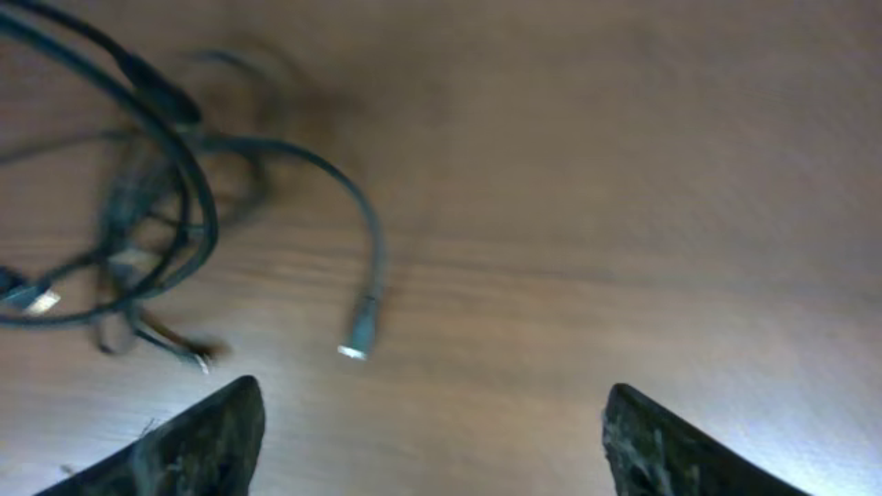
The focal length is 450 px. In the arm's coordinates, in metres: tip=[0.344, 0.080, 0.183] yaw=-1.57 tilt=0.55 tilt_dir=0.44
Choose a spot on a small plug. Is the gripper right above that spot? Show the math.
Small plug: pixel (356, 349)
Spot straight below the gripper: (515, 320)
Gap right in the picture ≈ -0.109 m
Gap up in the picture ≈ -0.024 m
Picture right, in the arm's axes = (cos(yaw), sin(yaw)) = (cos(-1.57), sin(-1.57)) = (0.001, -1.000)
Picture up, in the arm's axes = (-sin(yaw), cos(yaw)) = (1.000, 0.001)
Move = gap right * picture right + gap up * picture up = -0.109 * (0.001, -1.000) + (-0.024) * (1.000, 0.001) = (-0.024, 0.109) m
Target = tip + move = (0.344, 0.080) + (-0.024, 0.109) = (0.320, 0.189) m
Distance to move = sqrt((-0.024)^2 + 0.109^2) = 0.112 m
Lined up (within 0.02 m)? 0.112 >= 0.02, so no
